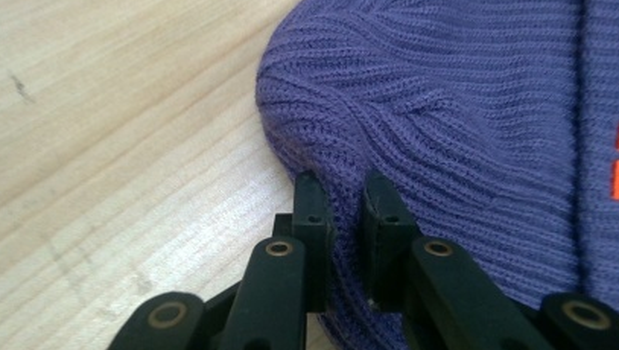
distance from camera to the spot at 29,166? Round it.

about 13 centimetres

Estimate the distance from the camera to the spot at 341,181. Round it.

about 9 centimetres

Say the depth of the spot at 20,254. Round it.

about 13 centimetres

What's the distance from my viewpoint to the spot at 584,81? Round it.

about 15 centimetres

Are the camera and the spot at 131,248 more than 20 centimetres apart? (yes/no)

no

